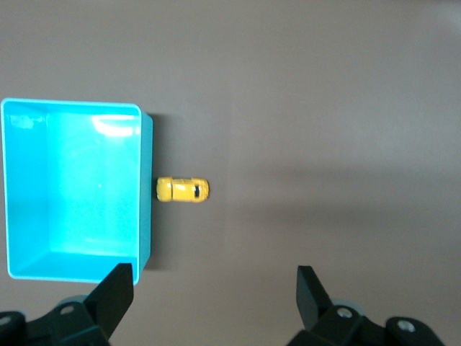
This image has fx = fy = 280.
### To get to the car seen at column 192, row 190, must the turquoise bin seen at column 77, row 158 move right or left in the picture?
right

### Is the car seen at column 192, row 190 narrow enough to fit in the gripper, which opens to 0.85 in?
no

